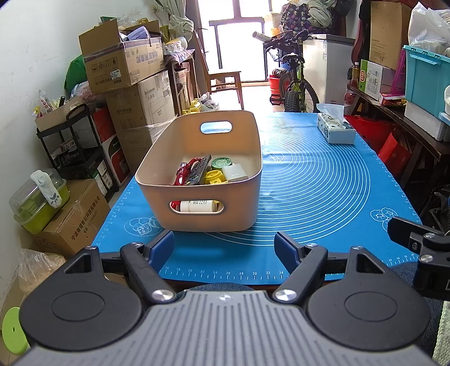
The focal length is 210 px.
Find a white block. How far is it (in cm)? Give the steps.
Pixel: (235, 172)
Edge pixels: (224, 175), (244, 170)
Size in the image = √((244 - 224)² + (175 - 170)²) = 21 px
Real size ≈ 4.4 cm
Distance = focal length × real size / size in the image = 210 × 4.4 / 21 = 44.0 cm
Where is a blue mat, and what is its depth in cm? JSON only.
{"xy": [323, 183], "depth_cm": 42.9}
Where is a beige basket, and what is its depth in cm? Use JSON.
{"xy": [157, 169], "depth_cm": 39.9}
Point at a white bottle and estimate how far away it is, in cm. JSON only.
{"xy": [197, 206], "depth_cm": 36.5}
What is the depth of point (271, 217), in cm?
37.2
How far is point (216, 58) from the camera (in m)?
2.850
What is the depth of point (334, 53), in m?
1.204
